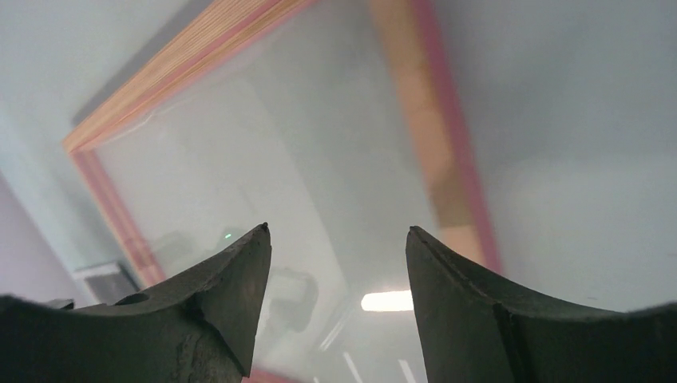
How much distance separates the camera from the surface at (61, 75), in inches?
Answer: 14.2 inches
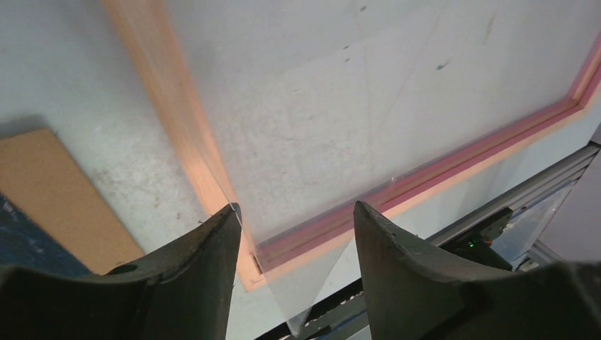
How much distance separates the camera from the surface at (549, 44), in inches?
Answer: 11.0 inches
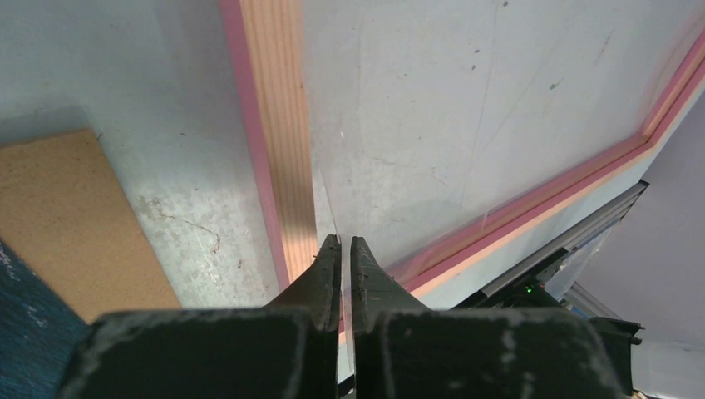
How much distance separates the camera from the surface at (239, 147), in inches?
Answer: 5.1 inches
